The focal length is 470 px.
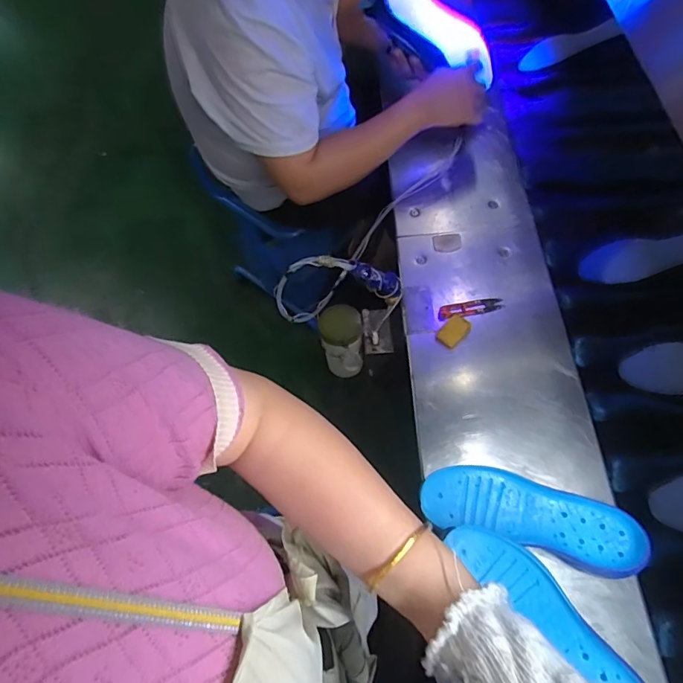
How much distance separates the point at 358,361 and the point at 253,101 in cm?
44.3

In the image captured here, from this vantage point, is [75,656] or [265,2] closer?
[75,656]

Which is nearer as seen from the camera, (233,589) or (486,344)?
(233,589)

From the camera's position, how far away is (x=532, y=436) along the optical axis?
63.9 centimetres

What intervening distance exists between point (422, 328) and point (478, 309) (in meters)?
0.094

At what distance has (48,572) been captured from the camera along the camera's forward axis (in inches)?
6.39

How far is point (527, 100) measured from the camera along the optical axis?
103.2 centimetres

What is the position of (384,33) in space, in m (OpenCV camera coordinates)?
(0.082, -0.589, 0.899)

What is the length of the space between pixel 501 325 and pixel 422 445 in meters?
0.233

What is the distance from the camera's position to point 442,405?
2.213ft

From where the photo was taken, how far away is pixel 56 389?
0.183 meters

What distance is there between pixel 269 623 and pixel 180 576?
0.059 m

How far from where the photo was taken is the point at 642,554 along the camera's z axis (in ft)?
1.761

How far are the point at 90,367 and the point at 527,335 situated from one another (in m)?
0.657

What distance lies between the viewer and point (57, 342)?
191mm

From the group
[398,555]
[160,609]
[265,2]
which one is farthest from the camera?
[265,2]

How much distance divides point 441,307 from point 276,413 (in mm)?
466

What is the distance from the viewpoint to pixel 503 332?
0.728m

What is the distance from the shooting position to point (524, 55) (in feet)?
3.639

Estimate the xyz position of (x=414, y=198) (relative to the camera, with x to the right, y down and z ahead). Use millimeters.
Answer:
(135, -267, 873)

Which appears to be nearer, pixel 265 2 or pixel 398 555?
pixel 398 555

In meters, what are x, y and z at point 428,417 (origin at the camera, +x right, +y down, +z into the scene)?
(0.124, 0.107, 0.667)

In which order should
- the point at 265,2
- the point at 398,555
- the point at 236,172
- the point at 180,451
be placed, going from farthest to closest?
the point at 236,172 → the point at 265,2 → the point at 398,555 → the point at 180,451
